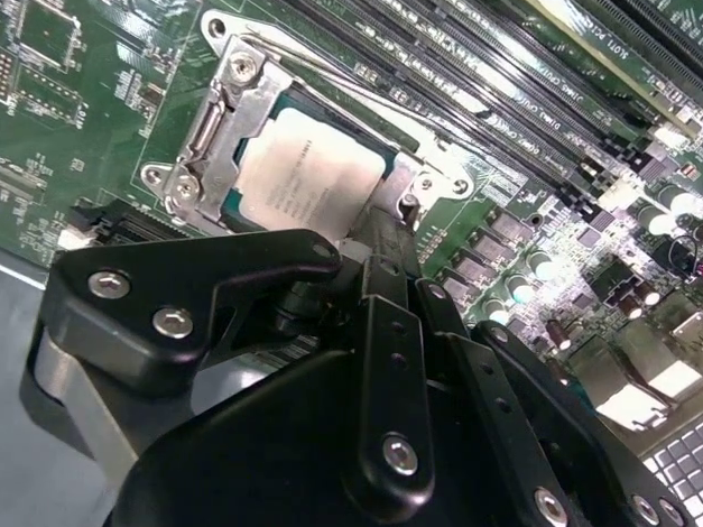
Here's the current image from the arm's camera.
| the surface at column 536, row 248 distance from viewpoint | 0.170 m. |
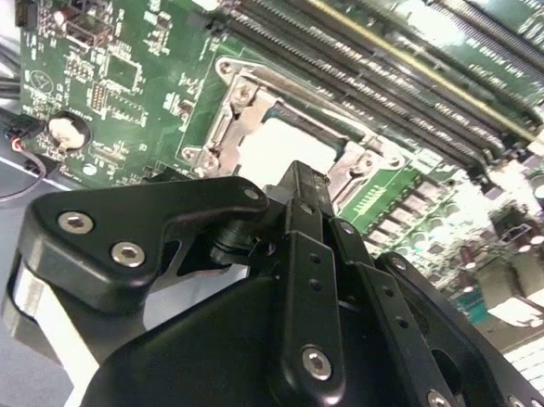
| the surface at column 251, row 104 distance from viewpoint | 0.176 m. |
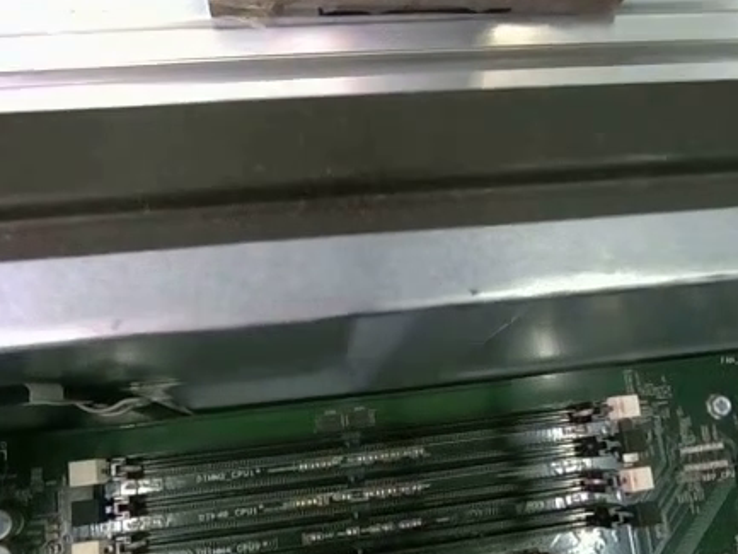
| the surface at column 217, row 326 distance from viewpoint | 0.053 m. |
